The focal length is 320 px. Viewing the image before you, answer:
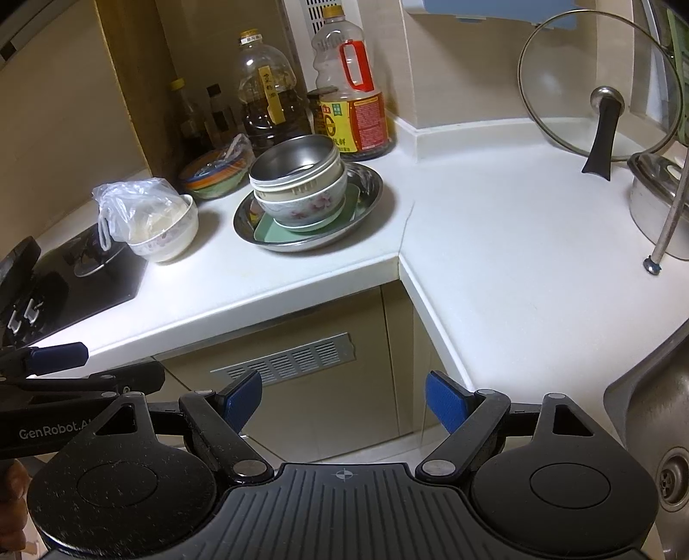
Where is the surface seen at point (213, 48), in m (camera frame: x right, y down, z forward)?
(-0.287, -0.586, 0.560)

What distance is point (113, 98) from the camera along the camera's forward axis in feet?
1.894

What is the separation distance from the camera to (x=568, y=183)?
0.412m

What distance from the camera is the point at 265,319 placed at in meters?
0.385

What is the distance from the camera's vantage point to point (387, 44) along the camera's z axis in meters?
0.432

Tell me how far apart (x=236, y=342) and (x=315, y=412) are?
0.993 feet

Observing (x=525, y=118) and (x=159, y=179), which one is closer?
(x=159, y=179)

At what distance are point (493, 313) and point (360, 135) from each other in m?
0.387

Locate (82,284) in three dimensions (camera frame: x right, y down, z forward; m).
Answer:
(-0.469, -0.018, 0.465)

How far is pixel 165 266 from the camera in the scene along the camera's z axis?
43.6 cm

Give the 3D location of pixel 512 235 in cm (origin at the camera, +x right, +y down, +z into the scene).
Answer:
(22.4, -7.2, 35.2)

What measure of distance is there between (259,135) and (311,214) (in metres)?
0.227

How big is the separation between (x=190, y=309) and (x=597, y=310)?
464mm

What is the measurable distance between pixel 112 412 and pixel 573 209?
0.531m

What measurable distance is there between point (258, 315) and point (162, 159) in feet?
1.192

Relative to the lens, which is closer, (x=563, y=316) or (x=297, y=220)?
(x=563, y=316)

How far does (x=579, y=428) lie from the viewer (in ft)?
0.209

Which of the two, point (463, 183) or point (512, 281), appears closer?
point (512, 281)

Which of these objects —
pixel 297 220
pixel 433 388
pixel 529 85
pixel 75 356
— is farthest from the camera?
pixel 529 85

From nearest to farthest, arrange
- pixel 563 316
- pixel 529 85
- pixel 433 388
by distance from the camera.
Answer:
pixel 433 388, pixel 563 316, pixel 529 85

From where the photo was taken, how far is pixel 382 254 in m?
0.368

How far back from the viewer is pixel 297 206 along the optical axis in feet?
1.167

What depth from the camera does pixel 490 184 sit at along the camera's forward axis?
43.4 cm
